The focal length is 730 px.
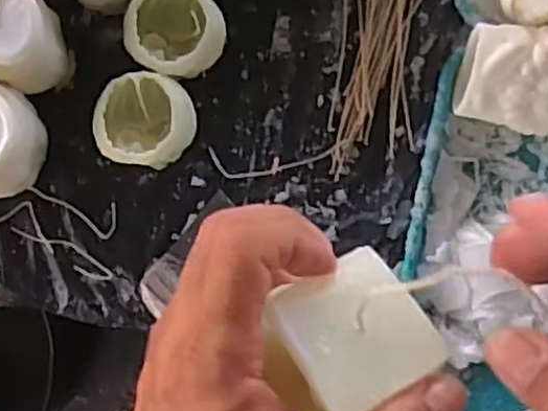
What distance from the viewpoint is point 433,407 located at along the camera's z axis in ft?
0.83

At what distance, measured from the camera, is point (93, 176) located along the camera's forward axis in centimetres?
59.6

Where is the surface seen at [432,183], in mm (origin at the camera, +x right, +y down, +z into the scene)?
(123, -18, 601)

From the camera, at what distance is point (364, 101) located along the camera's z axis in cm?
61.0

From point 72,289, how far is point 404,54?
33.3 centimetres

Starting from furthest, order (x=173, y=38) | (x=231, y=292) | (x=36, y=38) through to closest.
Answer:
(x=173, y=38)
(x=36, y=38)
(x=231, y=292)

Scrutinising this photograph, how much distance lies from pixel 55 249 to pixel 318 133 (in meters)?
0.24

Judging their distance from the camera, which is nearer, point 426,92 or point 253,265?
point 253,265

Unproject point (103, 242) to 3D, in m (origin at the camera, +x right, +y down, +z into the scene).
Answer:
(-0.141, 0.030, 0.593)

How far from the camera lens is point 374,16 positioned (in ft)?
2.01

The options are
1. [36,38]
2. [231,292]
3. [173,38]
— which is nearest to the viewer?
[231,292]

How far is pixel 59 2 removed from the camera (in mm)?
603

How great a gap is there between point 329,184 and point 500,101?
0.14m

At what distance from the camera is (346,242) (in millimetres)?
608

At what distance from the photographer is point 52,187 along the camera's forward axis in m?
0.59

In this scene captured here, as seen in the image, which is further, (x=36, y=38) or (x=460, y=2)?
(x=460, y=2)

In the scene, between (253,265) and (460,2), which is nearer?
(253,265)

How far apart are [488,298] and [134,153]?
0.29 m

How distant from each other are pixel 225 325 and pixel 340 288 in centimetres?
4.9

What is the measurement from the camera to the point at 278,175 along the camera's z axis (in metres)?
0.61

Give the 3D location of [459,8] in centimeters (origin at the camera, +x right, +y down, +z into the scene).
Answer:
(14.7, -15.8, 60.5)

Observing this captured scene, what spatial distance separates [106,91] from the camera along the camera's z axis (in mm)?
544

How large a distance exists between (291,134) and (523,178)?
0.19m
